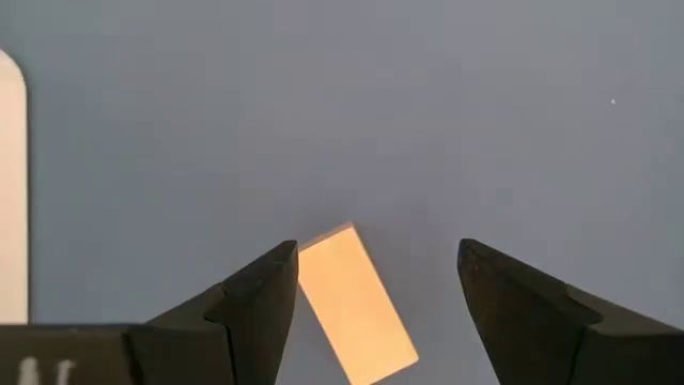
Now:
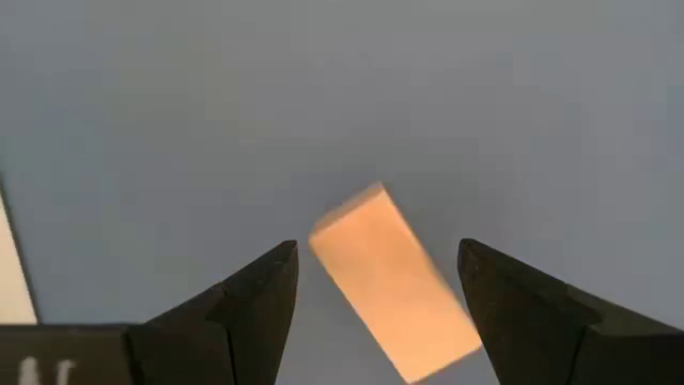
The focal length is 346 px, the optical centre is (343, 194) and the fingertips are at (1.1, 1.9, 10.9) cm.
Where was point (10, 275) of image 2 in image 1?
[15, 272]
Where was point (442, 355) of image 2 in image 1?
[387, 367]
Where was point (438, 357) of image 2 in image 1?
[383, 368]
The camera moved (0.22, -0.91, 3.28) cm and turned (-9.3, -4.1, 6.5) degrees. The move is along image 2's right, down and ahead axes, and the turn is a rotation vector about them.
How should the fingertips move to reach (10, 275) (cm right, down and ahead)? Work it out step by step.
In image 1: (15, 272)
Lens distortion: small
Without the rotation = (15, 272) rotated by (9.3, 4.1, -6.5) degrees = (74, 244)
Disparity in x = 74 − 10 = 64 px
Pixels from centre = 74 − 343 = -269 px
Depth = (focal length × move right − pixels from centre × move ahead) ÷ disparity = (346 × 0.22 − (-269) × 3.28) ÷ 64 = (76.12 − (-882.32)) ÷ 64 = 958.44 ÷ 64 = 15.0 cm
Right of the camera ≈ -14.6 cm
Down from the camera ≈ 3.6 cm
From the fingertips = (right, down, depth) − fingertips = (-14.6, 3.6, 15.0) − (1.1, 1.9, 10.9) = (-15.7, 1.7, 4.1) cm
Is that point where the fingertips would close? no
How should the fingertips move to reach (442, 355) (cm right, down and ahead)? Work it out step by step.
In image 1: (387, 367)
Lens distortion: small
Without the rotation = (387, 367) rotated by (9.3, 4.1, -6.5) degrees = (424, 296)
Disparity in y = 296 − 355 = -59 px
Pixels from centre = 296 − 194 = 102 px
Depth = (focal length × move down − pixels from centre × move ahead) ÷ disparity = (346 × (-0.91) − 102 × 3.28) ÷ (-59) = (-314.86 − 334.56) ÷ (-59) = -649.42 ÷ (-59) = 11.0 cm
Right of the camera = (x − centre x) × depth ÷ focal length = (442 − 343) × 11.0 ÷ 346 = 3.1 cm
Down from the camera = (y − centre y) × depth ÷ focal length = (355 − 194) × 11.0 ÷ 346 = 5.1 cm
From the fingertips = (right, down, depth) − fingertips = (3.1, 5.1, 11.0) − (1.1, 1.9, 10.9) = (2.0, 3.2, 0.1) cm
Is that point where the fingertips would close? no
